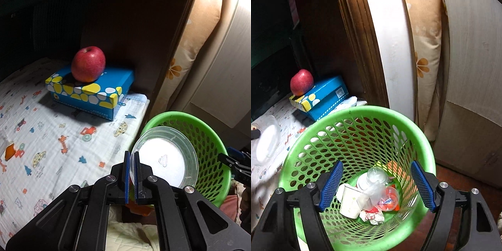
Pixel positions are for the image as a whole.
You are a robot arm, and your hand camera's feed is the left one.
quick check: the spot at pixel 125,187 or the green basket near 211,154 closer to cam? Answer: The spot at pixel 125,187.
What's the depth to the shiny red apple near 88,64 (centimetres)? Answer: 22.1 centimetres.
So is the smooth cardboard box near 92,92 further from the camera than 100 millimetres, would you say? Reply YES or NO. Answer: YES.
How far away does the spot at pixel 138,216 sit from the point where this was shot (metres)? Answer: 0.583 metres.
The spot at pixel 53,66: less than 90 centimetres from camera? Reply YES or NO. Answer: YES.
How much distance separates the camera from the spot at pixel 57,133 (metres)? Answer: 0.268 metres.
